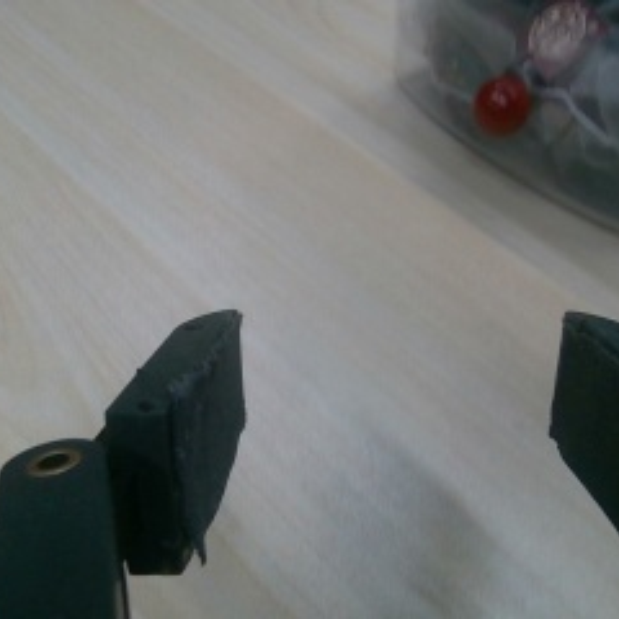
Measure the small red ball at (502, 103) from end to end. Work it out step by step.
Actual size ~ 1.7 cm
Edge pixels: (502, 76), (502, 135)
Apparent size = 135 - 76 = 59 px
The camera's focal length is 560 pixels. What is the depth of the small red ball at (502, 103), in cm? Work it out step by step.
Depth = focal length * actual size / apparent size = 560 * 1.7 / 59 = 16.1 cm
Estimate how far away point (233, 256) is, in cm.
16.6
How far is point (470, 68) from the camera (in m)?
0.178
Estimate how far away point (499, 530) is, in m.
0.128
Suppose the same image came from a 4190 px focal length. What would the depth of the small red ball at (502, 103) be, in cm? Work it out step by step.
Depth = focal length * actual size / apparent size = 4190 * 1.7 / 59 = 120.7 cm
